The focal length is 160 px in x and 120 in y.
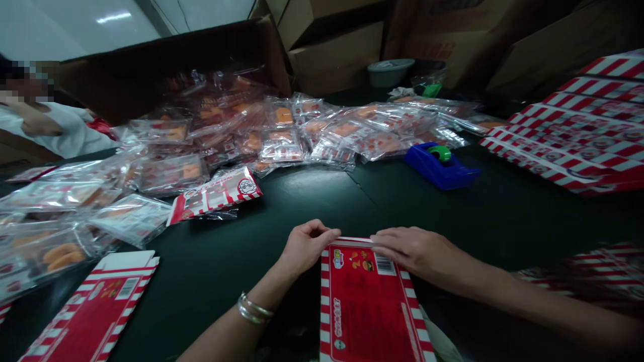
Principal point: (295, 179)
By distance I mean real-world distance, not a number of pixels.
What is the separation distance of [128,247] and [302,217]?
0.437m

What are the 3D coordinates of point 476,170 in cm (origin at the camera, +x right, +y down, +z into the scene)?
(36.6, -2.5, 32.1)

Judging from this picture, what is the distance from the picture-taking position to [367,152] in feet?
1.474

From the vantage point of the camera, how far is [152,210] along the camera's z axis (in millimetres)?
453

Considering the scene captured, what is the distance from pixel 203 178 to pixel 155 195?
6.69 inches

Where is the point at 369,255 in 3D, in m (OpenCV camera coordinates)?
(0.122, 0.164, 0.258)

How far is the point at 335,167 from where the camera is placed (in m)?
0.477

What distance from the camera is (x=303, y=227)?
0.268m

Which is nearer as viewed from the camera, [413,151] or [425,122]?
[413,151]

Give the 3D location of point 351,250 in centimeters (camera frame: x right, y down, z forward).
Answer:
(9.4, 15.8, 26.6)

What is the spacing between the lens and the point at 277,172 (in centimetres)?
52.9

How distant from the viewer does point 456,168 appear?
333mm

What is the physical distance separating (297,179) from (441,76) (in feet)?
2.700

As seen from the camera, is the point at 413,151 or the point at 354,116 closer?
the point at 413,151

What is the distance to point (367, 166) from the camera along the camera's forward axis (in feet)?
1.494

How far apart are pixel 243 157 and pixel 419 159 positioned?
0.535 meters

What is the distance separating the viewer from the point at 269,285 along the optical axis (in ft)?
0.690

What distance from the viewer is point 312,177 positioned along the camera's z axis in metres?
0.464

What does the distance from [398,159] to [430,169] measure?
0.311 feet

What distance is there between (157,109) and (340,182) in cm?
84.5
